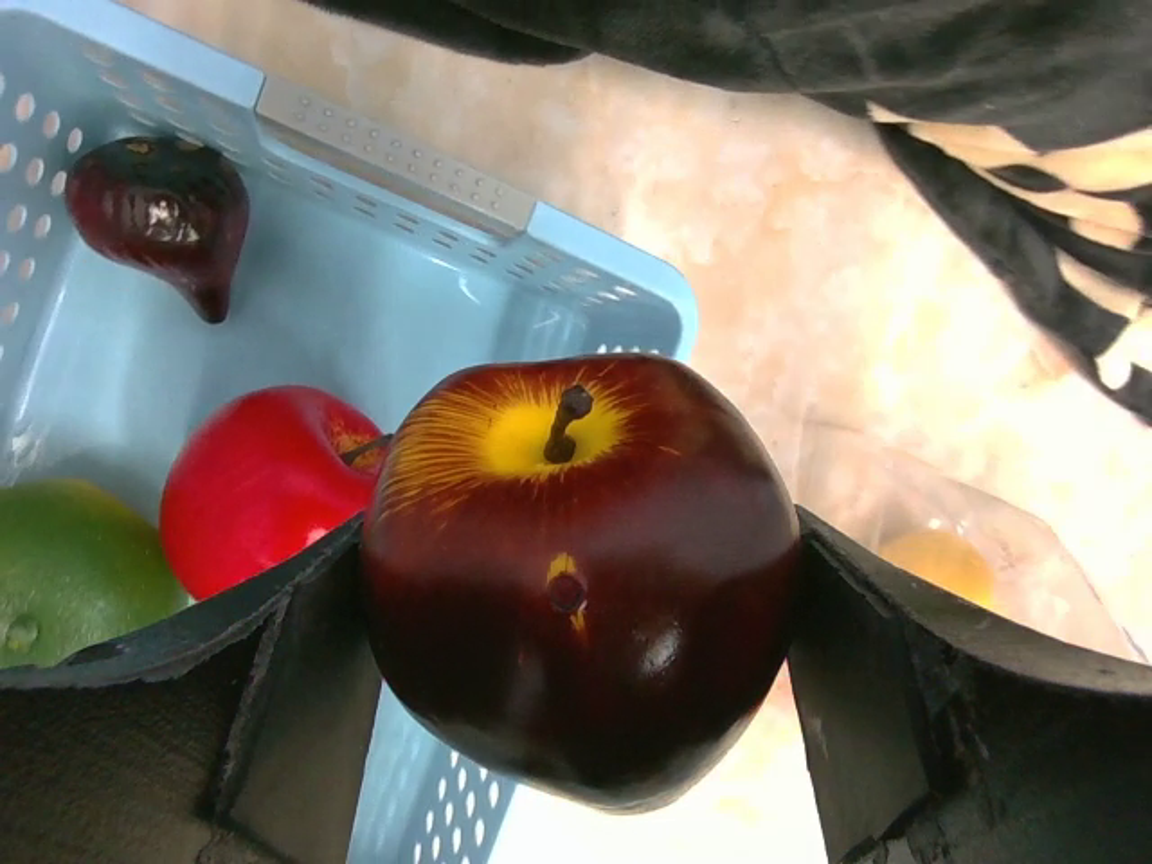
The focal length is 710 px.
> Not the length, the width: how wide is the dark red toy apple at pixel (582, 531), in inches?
about 2.6 in
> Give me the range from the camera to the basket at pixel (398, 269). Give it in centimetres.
about 27.9 cm
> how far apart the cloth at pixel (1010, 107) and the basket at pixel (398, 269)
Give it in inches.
about 9.0 in
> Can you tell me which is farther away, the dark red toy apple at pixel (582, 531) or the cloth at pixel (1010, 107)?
the cloth
